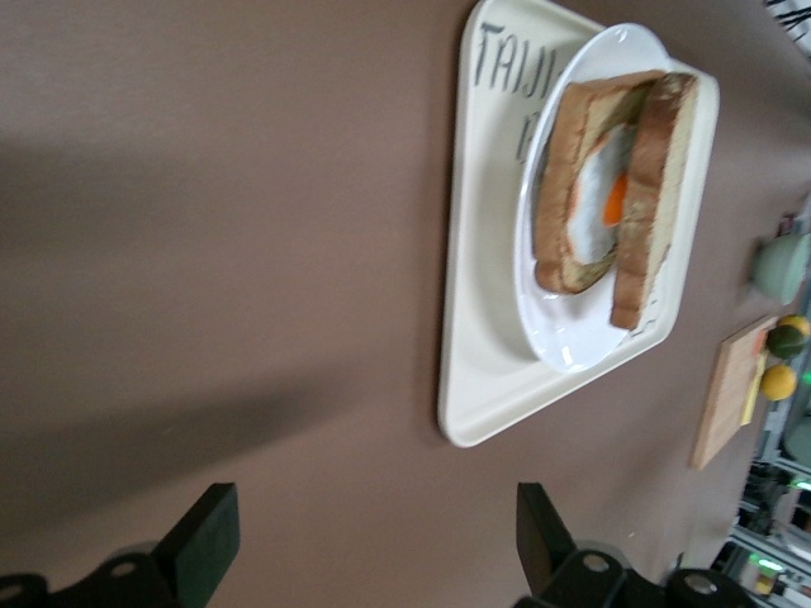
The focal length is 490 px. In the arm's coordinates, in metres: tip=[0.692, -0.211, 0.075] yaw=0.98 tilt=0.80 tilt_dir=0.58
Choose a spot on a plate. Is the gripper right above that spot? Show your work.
Plate: at (570, 335)
Going straight down, the gripper lands at: (263, 405)
Error right in the picture ≈ 0.234 m
Error up in the picture ≈ -0.035 m (measured in the arm's xy plane; from this camera angle, the point appears above the landing spot)
Picture right, in the arm's axes = (cos(yaw), sin(yaw)) = (cos(0.98), sin(0.98)) = (0.557, 0.830)
Picture up, in the arm's axes = (-sin(yaw), cos(yaw)) = (-0.830, 0.557)
Move = error right · picture right + error up · picture up = 0.234 · (0.557, 0.830) + (-0.035) · (-0.830, 0.557) = (0.159, 0.175) m
Goal = tip + move = (0.692, -0.211) + (0.159, 0.175) = (0.851, -0.036) m
Length of the move = √(0.159² + 0.175²) = 0.236 m
Lined up (within 0.02 m)? 0.236 ≥ 0.02, so no
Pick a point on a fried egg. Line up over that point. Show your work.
Fried egg: at (596, 209)
Going straight down, the gripper lands at: (263, 405)
Error right in the picture ≈ 0.211 m
Error up in the picture ≈ 0.064 m
Picture right, in the arm's axes = (cos(yaw), sin(yaw)) = (cos(0.98), sin(0.98)) = (0.557, 0.830)
Picture up, in the arm's axes = (-sin(yaw), cos(yaw)) = (-0.830, 0.557)
Move = error right · picture right + error up · picture up = 0.211 · (0.557, 0.830) + 0.064 · (-0.830, 0.557) = (0.064, 0.211) m
Goal = tip + move = (0.692, -0.211) + (0.064, 0.211) = (0.756, 0.000) m
Length of the move = √(0.064² + 0.211²) = 0.220 m
Already lined up (within 0.02 m)? 0.220 ≥ 0.02, so no
